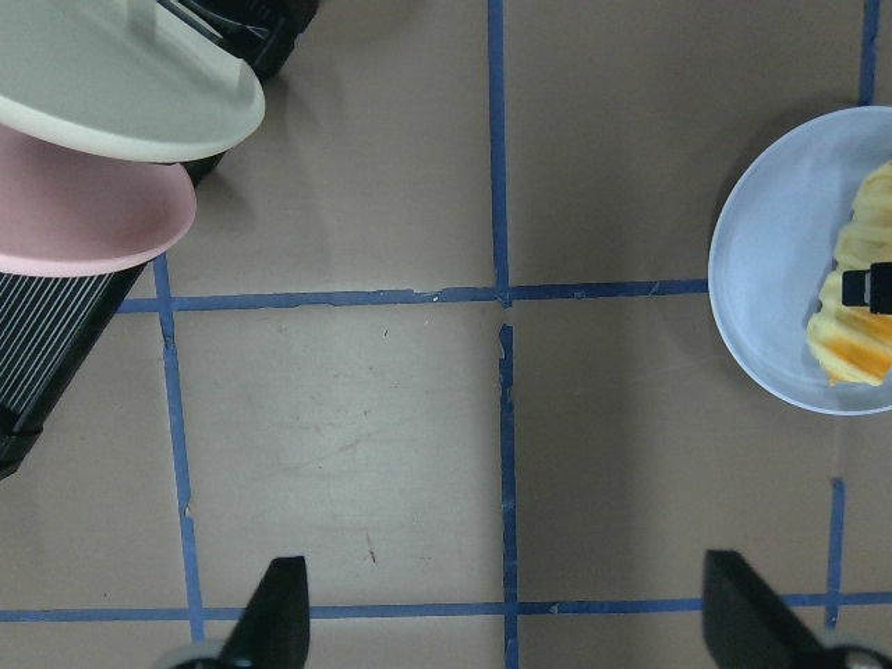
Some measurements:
<question>What is the plate near (785, 212)'s position relative to the fingertips, in the tool frame (m)? Reply in plain English.</question>
<answer>Should be 0.214 m right, 0.110 m up and 0.295 m forward.</answer>
